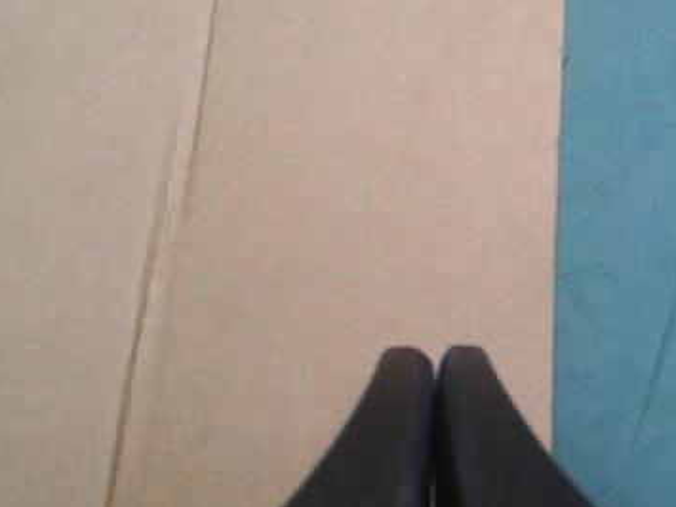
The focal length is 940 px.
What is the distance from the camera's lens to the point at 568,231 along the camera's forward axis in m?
0.234

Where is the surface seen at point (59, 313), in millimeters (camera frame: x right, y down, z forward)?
(-66, 14, 236)

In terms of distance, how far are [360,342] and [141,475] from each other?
57 millimetres

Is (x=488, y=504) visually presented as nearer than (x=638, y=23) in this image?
Yes

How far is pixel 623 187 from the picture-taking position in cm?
23.5

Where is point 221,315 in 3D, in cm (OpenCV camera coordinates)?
(-2.8, 1.5, 23.2)

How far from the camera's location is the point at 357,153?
241mm

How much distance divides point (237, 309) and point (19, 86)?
0.085 metres

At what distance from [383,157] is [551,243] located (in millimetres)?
48

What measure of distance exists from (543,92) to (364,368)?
0.086m

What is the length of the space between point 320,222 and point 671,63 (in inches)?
4.03

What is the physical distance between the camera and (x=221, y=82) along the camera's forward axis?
0.817 feet

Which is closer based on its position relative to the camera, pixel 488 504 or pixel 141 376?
pixel 488 504

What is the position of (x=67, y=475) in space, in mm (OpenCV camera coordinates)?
(-61, 50, 227)

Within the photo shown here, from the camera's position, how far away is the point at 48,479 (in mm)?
227

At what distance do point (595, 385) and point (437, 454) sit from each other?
132 mm

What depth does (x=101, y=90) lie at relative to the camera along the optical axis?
0.824 feet

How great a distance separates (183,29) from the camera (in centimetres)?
25.4

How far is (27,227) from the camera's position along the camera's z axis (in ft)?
0.797

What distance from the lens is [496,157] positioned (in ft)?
0.782
